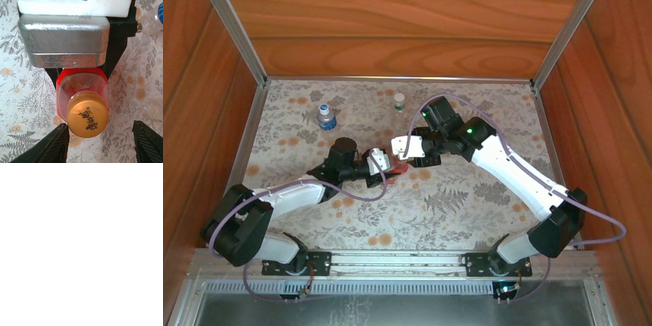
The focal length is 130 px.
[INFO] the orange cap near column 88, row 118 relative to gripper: left: 0.4 inches / up: 0.4 inches / back: 0.1 inches
